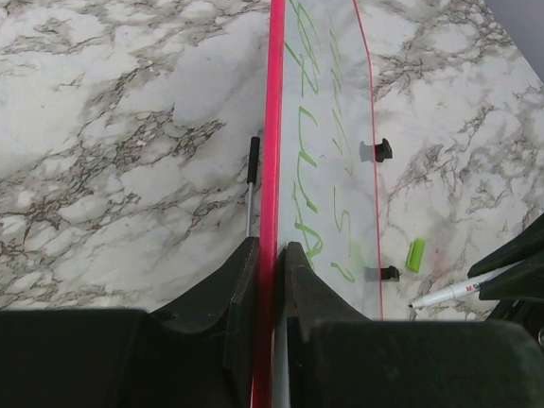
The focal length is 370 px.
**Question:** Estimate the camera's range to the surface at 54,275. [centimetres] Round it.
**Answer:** 32 cm

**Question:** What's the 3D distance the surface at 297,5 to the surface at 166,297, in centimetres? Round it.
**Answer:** 27 cm

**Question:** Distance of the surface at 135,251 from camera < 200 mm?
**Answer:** No

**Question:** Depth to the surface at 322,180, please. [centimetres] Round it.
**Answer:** 21 cm

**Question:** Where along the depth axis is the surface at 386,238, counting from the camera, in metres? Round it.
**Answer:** 0.44 m

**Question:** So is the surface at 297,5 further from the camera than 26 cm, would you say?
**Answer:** No

